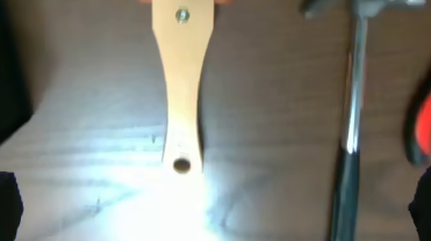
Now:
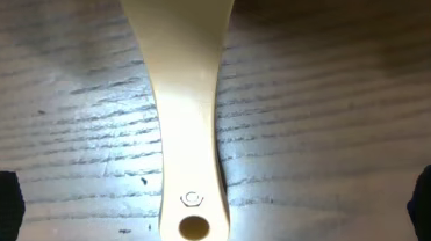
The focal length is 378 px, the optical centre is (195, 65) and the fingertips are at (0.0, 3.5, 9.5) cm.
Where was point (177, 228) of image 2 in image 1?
[172, 165]
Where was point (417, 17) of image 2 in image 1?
[314, 51]
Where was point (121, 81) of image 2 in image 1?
[147, 76]
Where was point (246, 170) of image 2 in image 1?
[217, 137]
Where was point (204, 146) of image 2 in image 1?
[191, 116]
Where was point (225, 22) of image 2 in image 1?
[207, 46]
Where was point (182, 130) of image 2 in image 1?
[180, 104]
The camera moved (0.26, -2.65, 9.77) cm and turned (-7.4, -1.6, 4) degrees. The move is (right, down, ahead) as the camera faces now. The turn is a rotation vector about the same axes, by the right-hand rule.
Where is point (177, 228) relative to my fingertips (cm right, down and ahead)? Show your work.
In image 1: (172, 165)
Lens distortion: small
Corrected for the turn = (172, 165) rotated by (7.4, 1.6, -4) degrees = (188, 115)
Parallax in y = 115 − 228 = -113 px
Pixels from centre = 115 − 65 = 50 px
Depth = (focal length × move down − pixels from centre × move ahead) ÷ parallax = (378 × (-2.65) − 50 × 9.77) ÷ (-113) = (-1001.7 − 488.5) ÷ (-113) = -1490.2 ÷ (-113) = 13.2 cm
Right of the camera = (x − centre x) × depth ÷ focal length = (177 − 195) × 13.2 ÷ 378 = -0.6 cm
Down from the camera = (y − centre y) × depth ÷ focal length = (228 − 65) × 13.2 ÷ 378 = 5.7 cm
Offset = (right, down, depth) − fingertips = (-0.6, 5.7, 13.2) − (0.0, 3.5, 9.5) = (-0.6, 2.2, 3.7) cm
Would the fingertips close on that exact spot? no
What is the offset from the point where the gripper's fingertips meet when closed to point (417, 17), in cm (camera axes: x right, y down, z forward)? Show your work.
In image 1: (314, 51)
Lens distortion: small
Corrected for the turn = (314, 51) rotated by (7.4, 1.6, -4) degrees = (325, -8)
Parallax in x = 325 − 417 = -92 px
Pixels from centre = 325 − 195 = 130 px
Depth = (focal length × move right − pixels from centre × move ahead) ÷ parallax = (378 × 0.26 − 130 × 9.77) ÷ (-92) = (98.28 − 1270.1) ÷ (-92) = -1171.82 ÷ (-92) = 12.7 cm
Right of the camera = (x − centre x) × depth ÷ focal length = (417 − 195) × 12.7 ÷ 378 = 7.5 cm
Down from the camera = (y − centre y) × depth ÷ focal length = (17 − 65) × 12.7 ÷ 378 = -1.6 cm
Offset = (right, down, depth) − fingertips = (7.5, -1.6, 12.7) − (0.0, 3.5, 9.5) = (7.5, -5.1, 3.2) cm
Would the fingertips close on that exact spot? no
